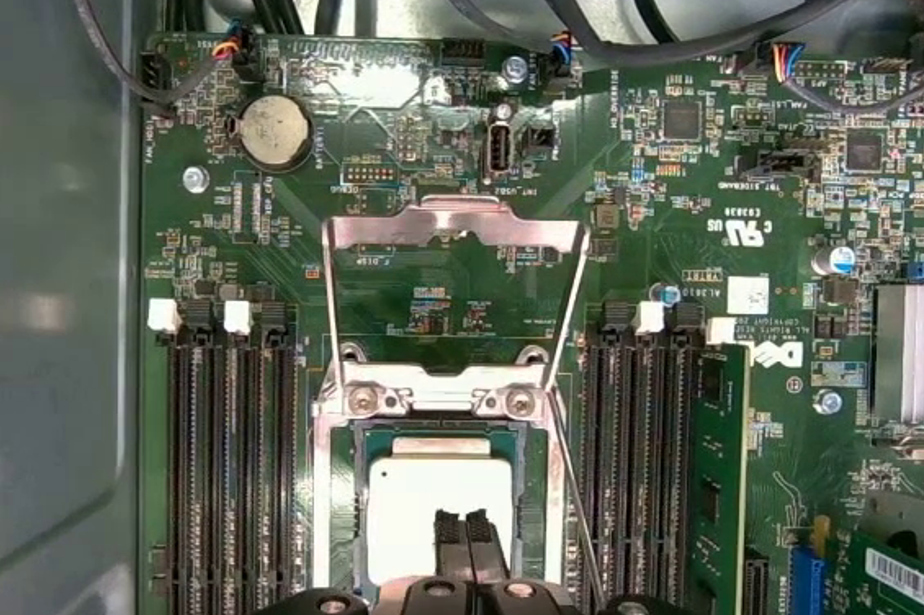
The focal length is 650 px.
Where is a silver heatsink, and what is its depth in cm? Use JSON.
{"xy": [916, 313], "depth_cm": 19.3}
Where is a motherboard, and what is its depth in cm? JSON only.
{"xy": [455, 275], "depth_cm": 20.0}
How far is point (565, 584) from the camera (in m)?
0.203
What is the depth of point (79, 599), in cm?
16.9
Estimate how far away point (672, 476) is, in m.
0.201
